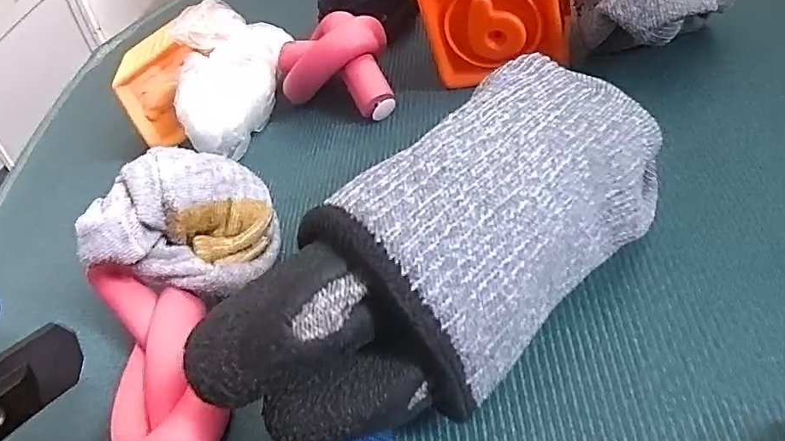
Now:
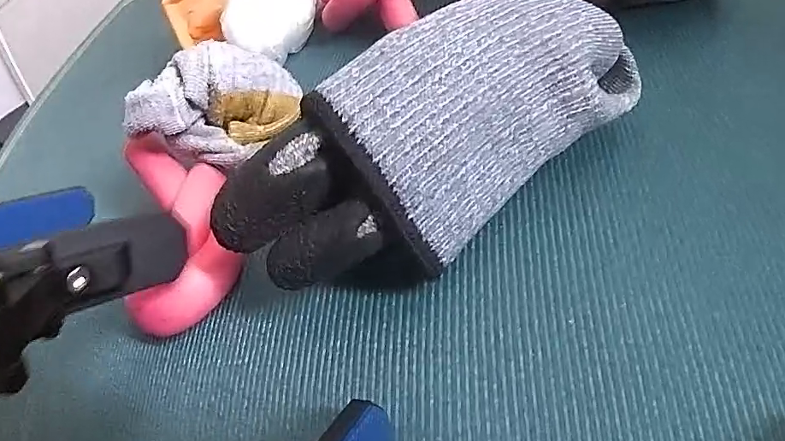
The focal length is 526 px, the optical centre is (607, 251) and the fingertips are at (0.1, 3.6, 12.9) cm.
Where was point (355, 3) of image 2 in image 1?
[318, 73]
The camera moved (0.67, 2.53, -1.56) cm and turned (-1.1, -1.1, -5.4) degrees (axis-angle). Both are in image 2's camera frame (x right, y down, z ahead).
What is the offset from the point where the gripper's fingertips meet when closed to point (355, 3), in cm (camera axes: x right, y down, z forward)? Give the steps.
In image 1: (318, 73)
Lens distortion: too large to triangulate
Depth by eye ≈ 19.5 cm
Right of the camera ≈ -11.2 cm
Down from the camera ≈ -11.0 cm
Offset = (right, down, depth) − fingertips = (-11.2, -11.0, 19.5) − (0.1, 3.6, 12.9) = (-11.3, -14.6, 6.6) cm
Between the fingers? no
